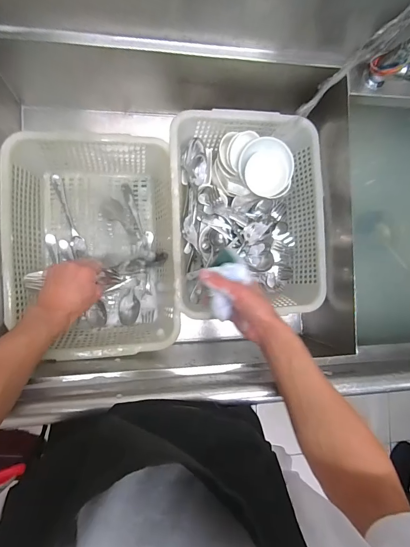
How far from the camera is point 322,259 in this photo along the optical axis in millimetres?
682

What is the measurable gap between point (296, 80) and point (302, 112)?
0.759 ft

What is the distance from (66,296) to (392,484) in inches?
18.15

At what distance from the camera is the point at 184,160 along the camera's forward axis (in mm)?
699

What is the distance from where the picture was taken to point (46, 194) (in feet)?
2.242

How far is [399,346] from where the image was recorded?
60.3 cm

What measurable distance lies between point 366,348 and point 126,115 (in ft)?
2.196

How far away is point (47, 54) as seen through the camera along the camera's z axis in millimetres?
638

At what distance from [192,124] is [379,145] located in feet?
1.837

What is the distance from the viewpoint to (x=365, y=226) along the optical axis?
33.83 inches

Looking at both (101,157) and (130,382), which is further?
(101,157)

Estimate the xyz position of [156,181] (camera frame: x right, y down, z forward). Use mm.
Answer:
(-105, -197, 722)

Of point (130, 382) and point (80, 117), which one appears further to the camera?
point (80, 117)

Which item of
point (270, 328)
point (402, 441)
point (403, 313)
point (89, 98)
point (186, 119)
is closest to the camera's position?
point (270, 328)

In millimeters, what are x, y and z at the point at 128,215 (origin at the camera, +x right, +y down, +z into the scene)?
(-163, -123, 712)

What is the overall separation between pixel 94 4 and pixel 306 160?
638 millimetres

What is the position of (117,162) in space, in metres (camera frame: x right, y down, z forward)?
(-0.182, -0.229, 0.694)

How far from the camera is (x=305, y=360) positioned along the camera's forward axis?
0.446 meters

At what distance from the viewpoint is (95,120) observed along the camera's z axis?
2.395 feet

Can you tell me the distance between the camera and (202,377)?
523mm

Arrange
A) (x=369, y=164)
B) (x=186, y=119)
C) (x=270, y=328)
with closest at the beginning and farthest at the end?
(x=270, y=328) < (x=186, y=119) < (x=369, y=164)

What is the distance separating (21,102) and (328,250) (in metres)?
0.687

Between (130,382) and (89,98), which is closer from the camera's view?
(130,382)
